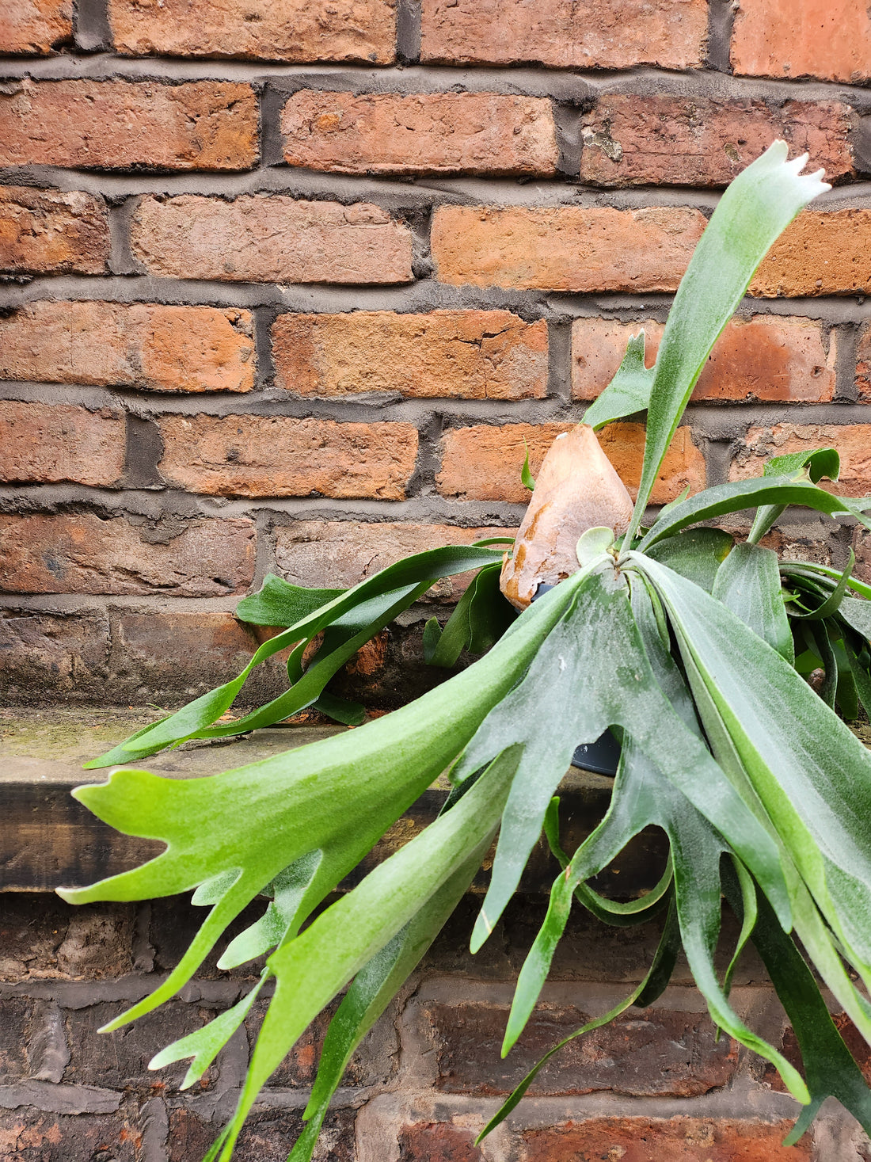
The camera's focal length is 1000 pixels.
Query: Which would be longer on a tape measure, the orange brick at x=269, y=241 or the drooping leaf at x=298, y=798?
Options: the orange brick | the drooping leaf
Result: the drooping leaf
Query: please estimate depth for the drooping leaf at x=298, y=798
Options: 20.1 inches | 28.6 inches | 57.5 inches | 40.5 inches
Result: 20.1 inches
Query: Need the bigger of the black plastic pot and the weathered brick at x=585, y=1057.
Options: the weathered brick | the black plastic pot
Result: the weathered brick
